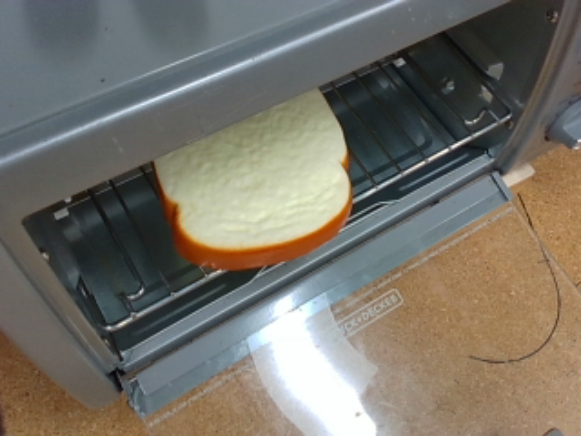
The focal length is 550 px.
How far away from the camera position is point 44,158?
0.590 feet

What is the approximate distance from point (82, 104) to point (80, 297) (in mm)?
111

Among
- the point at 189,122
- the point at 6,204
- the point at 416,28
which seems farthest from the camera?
the point at 416,28

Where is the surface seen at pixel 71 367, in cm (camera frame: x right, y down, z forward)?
(-10.3, 6.8, 25.3)

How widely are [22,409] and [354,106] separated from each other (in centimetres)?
30.8

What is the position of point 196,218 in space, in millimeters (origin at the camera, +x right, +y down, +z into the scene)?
(-50, 1, 269)

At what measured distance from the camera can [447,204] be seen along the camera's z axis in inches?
15.14

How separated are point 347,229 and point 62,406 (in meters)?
0.22

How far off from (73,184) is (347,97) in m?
0.26

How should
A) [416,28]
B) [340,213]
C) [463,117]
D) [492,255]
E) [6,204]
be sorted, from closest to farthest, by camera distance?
[6,204]
[416,28]
[340,213]
[463,117]
[492,255]

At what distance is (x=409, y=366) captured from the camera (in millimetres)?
401

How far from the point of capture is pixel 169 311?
319 millimetres

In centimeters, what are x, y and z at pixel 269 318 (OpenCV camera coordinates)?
(-1.8, 6.2, 33.7)

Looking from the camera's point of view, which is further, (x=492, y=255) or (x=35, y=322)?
(x=492, y=255)

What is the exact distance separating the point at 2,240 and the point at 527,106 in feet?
0.97

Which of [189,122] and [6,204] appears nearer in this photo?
[6,204]

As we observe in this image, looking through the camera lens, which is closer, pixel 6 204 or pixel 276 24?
pixel 6 204

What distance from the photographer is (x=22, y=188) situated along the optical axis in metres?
0.18

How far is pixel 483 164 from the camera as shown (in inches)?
15.17

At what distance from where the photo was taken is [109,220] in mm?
353

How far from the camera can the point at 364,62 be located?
23.0 cm

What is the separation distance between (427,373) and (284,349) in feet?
0.34

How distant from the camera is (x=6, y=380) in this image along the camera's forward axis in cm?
37.5
